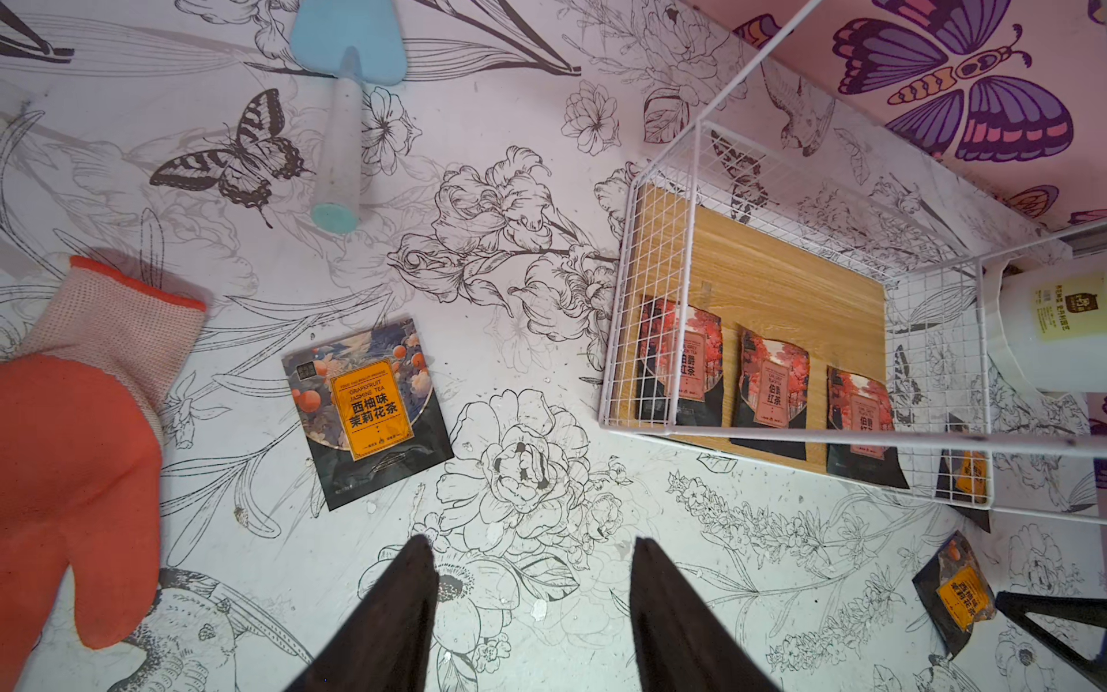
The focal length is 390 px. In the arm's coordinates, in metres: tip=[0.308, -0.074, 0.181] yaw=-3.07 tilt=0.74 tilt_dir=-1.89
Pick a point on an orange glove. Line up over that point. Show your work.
Orange glove: pixel (90, 376)
Going straight down, the gripper lands at: (450, 475)
Gap right in the picture ≈ -0.183 m
Gap up in the picture ≈ 0.053 m
Picture right, in the arm's axes = (cos(yaw), sin(yaw)) = (cos(-3.07), sin(-3.07)) = (-0.997, -0.072)
Picture up, in the arm's axes = (-sin(yaw), cos(yaw)) = (0.072, -0.997)
Move = gap right × picture right + gap up × picture up = -0.183 × (-0.997, -0.072) + 0.053 × (0.072, -0.997) = (0.186, -0.040) m
New position = tip + move = (0.308, -0.074) + (0.186, -0.040) = (0.494, -0.114) m
Distance to move = √(0.186² + (-0.040)²) = 0.190 m
Lined up already (within 0.02 m)? 0.190 ≥ 0.02, so no
